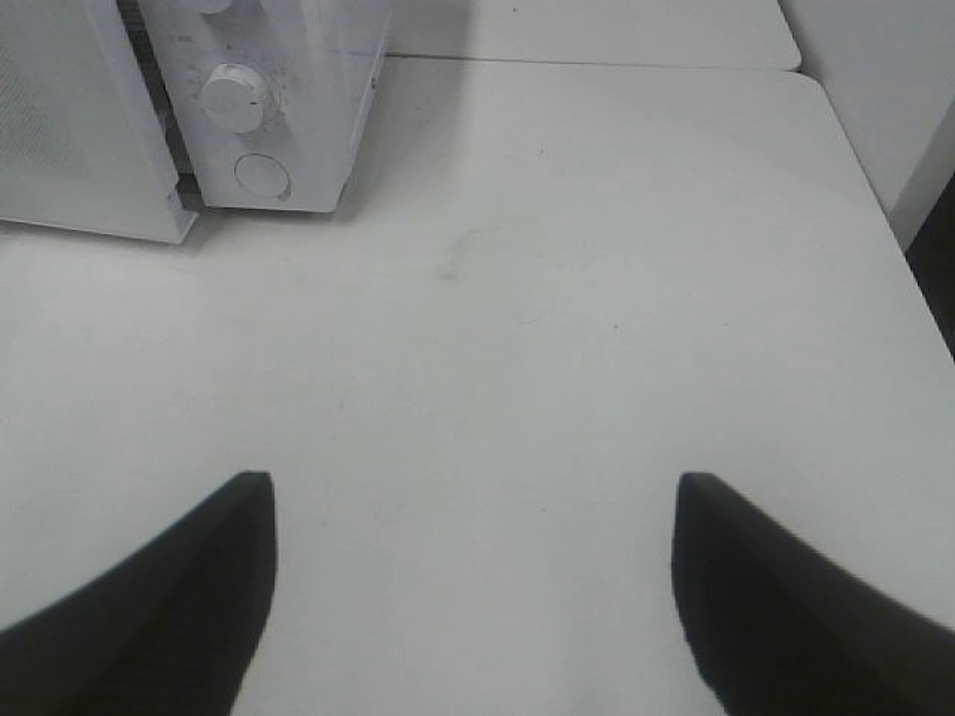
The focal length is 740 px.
The segment joining the microwave at (141, 105) and the round button at (263, 178) has a length of 8.4cm.
The real width of the round button at (263, 178) is roughly 3.6cm.
